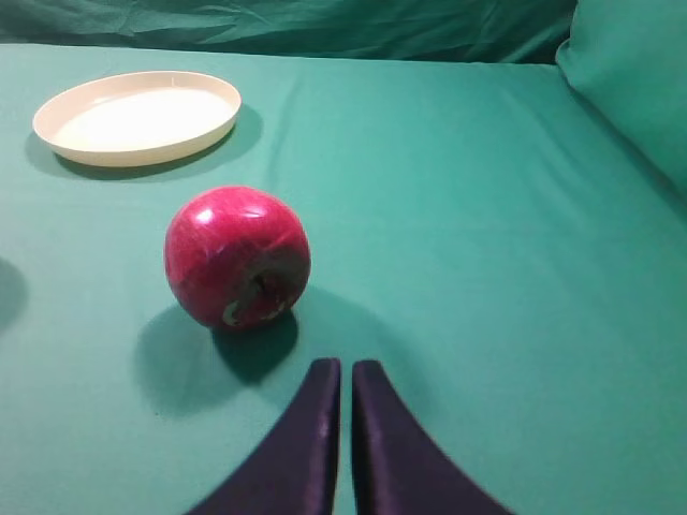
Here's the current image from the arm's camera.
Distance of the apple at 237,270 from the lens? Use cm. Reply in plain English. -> In camera coordinates, the apple at 237,270 has a depth of 26.5 cm.
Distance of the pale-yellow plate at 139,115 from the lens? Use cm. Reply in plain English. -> In camera coordinates, the pale-yellow plate at 139,115 has a depth of 52.9 cm.
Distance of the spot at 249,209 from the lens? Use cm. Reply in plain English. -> In camera coordinates, the spot at 249,209 has a depth of 27.2 cm.
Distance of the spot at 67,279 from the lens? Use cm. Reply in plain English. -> In camera coordinates, the spot at 67,279 has a depth of 34.6 cm.
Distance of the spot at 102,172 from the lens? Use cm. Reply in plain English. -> In camera coordinates, the spot at 102,172 has a depth of 45.0 cm.
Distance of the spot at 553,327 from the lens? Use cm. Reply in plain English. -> In camera coordinates, the spot at 553,327 has a depth of 31.6 cm.
